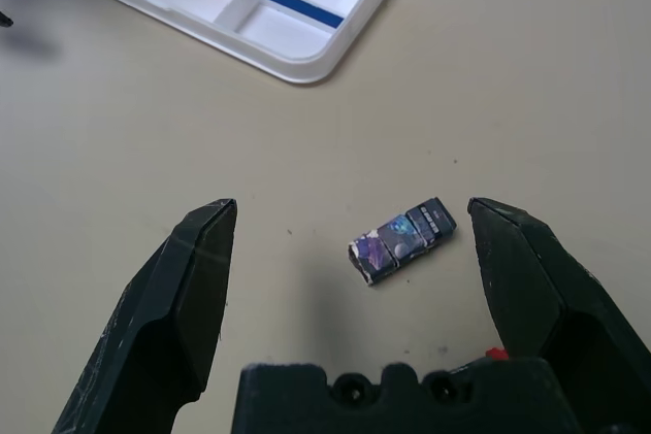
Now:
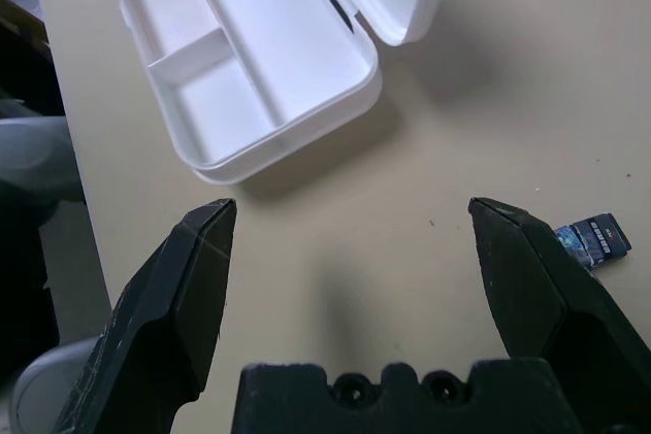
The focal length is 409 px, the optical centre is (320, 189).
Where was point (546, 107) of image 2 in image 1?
[380, 112]
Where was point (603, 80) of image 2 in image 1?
[423, 83]
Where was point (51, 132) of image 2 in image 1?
out of view
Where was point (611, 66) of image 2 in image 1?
[429, 70]
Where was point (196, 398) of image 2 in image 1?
on the gripper
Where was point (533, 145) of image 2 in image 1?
[372, 147]
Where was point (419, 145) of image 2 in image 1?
[272, 161]
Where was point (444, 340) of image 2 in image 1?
[309, 341]
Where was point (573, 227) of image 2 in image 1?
[407, 214]
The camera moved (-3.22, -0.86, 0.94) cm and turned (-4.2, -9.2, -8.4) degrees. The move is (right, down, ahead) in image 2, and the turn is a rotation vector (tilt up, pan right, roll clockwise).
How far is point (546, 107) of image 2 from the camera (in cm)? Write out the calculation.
In image 1: (380, 112)
Lens distortion: small
With the camera's turn undone = (380, 112) rotated by (4.2, 9.2, 8.4) degrees = (464, 92)
Parallax in x = 464 - 546 = -82 px
Pixels from centre = 464 - 320 = 144 px
Depth = (focal length · move right - pixels from centre · move ahead) / parallax = (409 · (-3.22) - 144 · 0.94) / (-82) = (-1316.98 - 135.36) / (-82) = -1452.34 / (-82) = 17.7 cm
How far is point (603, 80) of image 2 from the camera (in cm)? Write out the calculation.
In image 1: (423, 83)
Lens distortion: small
With the camera's turn undone = (423, 83) rotated by (4.2, 9.2, 8.4) degrees = (518, 66)
Parallax in x = 518 - 603 = -85 px
Pixels from centre = 518 - 320 = 198 px
Depth = (focal length · move right - pixels from centre · move ahead) / parallax = (409 · (-3.22) - 198 · 0.94) / (-85) = (-1316.98 - 186.12) / (-85) = -1503.1 / (-85) = 17.7 cm
